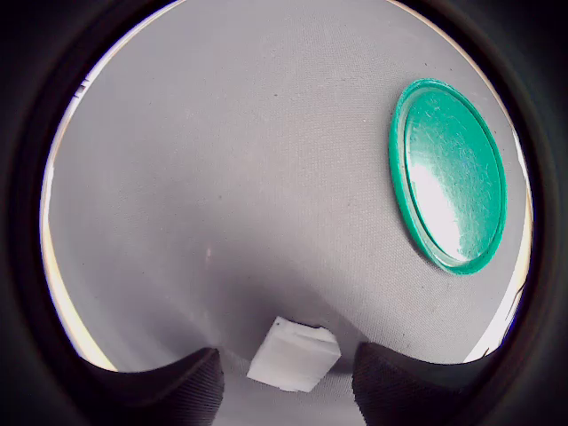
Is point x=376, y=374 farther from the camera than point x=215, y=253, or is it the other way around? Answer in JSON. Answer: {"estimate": "point x=215, y=253"}
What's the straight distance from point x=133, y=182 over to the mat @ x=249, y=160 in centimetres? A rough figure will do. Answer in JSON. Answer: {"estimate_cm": 5}
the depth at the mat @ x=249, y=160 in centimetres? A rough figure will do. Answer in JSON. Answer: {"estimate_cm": 8}
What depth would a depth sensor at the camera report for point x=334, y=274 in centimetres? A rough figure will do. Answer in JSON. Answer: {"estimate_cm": 8}
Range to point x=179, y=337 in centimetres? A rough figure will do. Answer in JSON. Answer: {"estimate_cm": 8}
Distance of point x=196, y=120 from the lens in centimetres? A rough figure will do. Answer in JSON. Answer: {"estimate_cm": 8}
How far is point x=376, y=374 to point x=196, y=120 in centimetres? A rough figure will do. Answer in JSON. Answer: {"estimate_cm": 11}
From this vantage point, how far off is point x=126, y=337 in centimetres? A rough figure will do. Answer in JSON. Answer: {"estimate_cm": 8}
